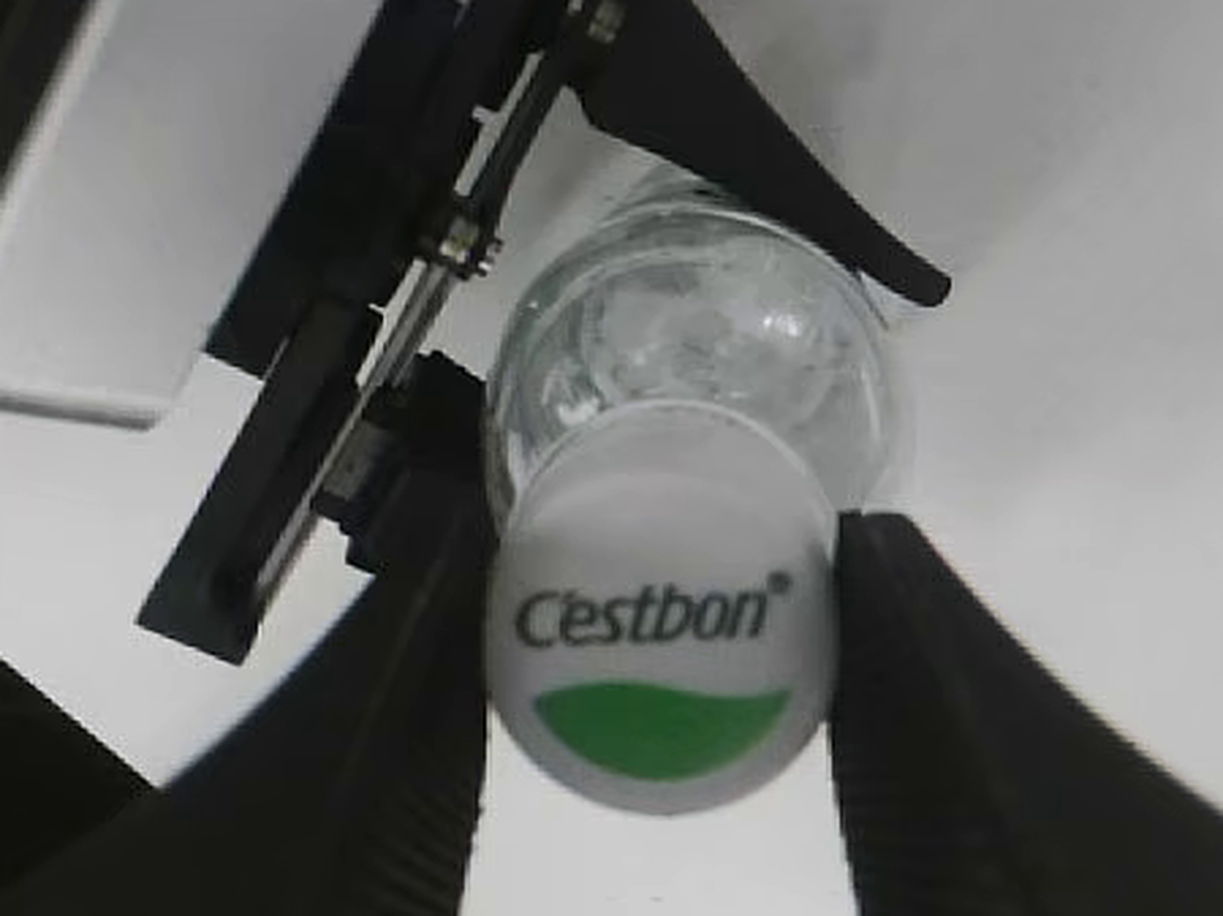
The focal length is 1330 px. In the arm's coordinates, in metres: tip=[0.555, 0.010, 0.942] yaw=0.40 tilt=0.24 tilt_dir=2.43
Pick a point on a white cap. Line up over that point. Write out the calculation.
White cap: pixel (664, 650)
Spot straight below the gripper: (665, 616)
Gap right in the image: about 0.001 m
Gap up in the image: about 0.003 m
Image right, in the arm's axes = (cos(yaw), sin(yaw)) = (cos(0.40), sin(0.40)) = (0.921, 0.389)
Image up, in the arm's axes = (-sin(yaw), cos(yaw)) = (-0.389, 0.921)
Move = gap right * image right + gap up * image up = 0.001 * (0.921, 0.389) + 0.003 * (-0.389, 0.921) = (0.000, 0.003) m
Target = tip + move = (0.555, 0.010) + (0.000, 0.003) = (0.555, 0.013) m
Length of the move = sqrt(0.000^2 + 0.003^2) = 0.003 m
Lined up to begin with (within 0.02 m)? 0.003 < 0.02, so yes
